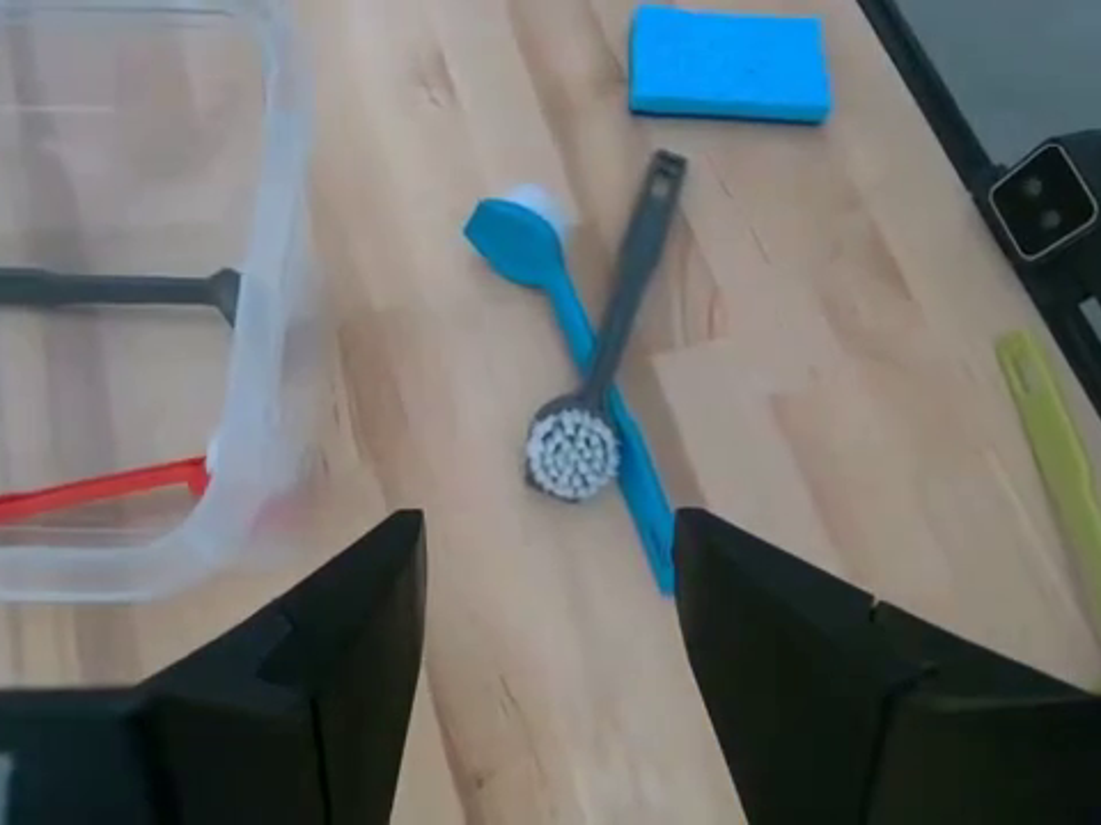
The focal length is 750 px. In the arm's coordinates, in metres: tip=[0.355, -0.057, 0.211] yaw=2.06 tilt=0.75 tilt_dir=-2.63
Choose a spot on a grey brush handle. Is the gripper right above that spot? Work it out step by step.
Grey brush handle: at (647, 232)
Going straight down, the gripper lands at: (527, 667)
Gap right in the image ~ 0.064 m
Gap up in the image ~ 0.204 m
Image right, in the arm's axes = (cos(yaw), sin(yaw)) = (cos(2.06), sin(2.06)) = (-0.470, 0.883)
Image up, in the arm's axes = (-sin(yaw), cos(yaw)) = (-0.883, -0.470)
Move = gap right * image right + gap up * image up = 0.064 * (-0.470, 0.883) + 0.204 * (-0.883, -0.470) = (-0.210, -0.039) m
Goal = tip + move = (0.355, -0.057) + (-0.210, -0.039) = (0.145, -0.096) m
Length of the move = sqrt((-0.210)**2 + (-0.039)**2) = 0.214 m
Lined up (within 0.02 m)? 0.214 >= 0.02, so no
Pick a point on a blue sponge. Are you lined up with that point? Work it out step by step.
Blue sponge: at (719, 65)
Going straight down, the gripper lands at: (527, 667)
Gap right in the image ~ 0.108 m
Gap up in the image ~ 0.301 m
Image right, in the arm's axes = (cos(yaw), sin(yaw)) = (cos(2.06), sin(2.06)) = (-0.470, 0.883)
Image up, in the arm's axes = (-sin(yaw), cos(yaw)) = (-0.883, -0.470)
Move = gap right * image right + gap up * image up = 0.108 * (-0.470, 0.883) + 0.301 * (-0.883, -0.470) = (-0.317, -0.046) m
Goal = tip + move = (0.355, -0.057) + (-0.317, -0.046) = (0.038, -0.103) m
Length of the move = sqrt((-0.317)**2 + (-0.046)**2) = 0.320 m
Lined up (within 0.02 m)? 0.320 >= 0.02, so no
